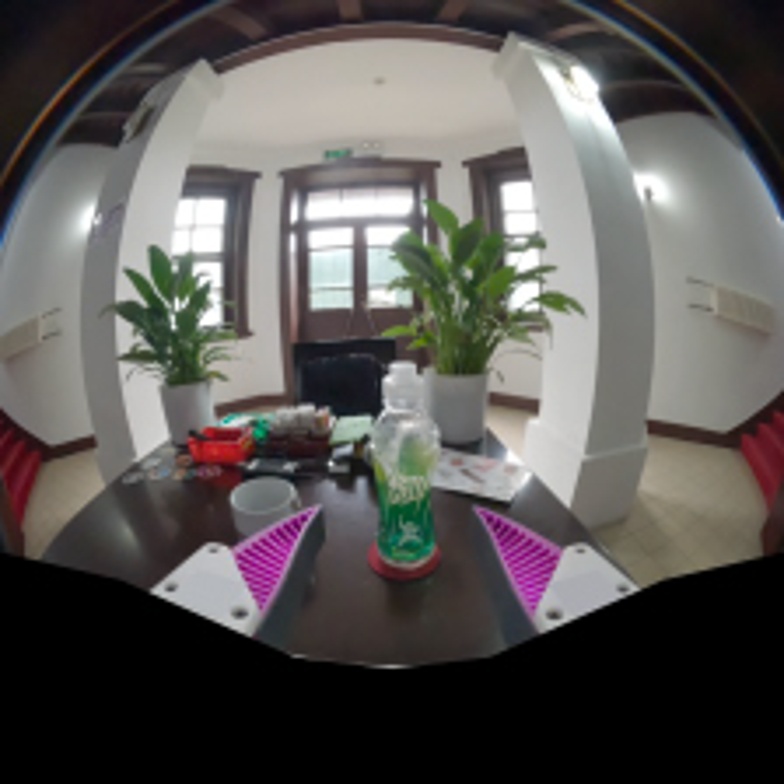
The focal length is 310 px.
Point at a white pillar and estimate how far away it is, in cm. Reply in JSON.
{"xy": [589, 442], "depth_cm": 108.3}
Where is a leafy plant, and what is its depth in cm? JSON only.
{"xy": [467, 292], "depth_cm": 66.5}
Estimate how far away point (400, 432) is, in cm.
27.1
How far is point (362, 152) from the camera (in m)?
2.794
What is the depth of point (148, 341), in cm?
56.0
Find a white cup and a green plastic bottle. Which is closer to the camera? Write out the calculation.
White cup: pixel (253, 495), depth: about 34.7 cm
Green plastic bottle: pixel (404, 439), depth: about 26.8 cm
Comparison: 26.8 < 34.7
Closer: green plastic bottle
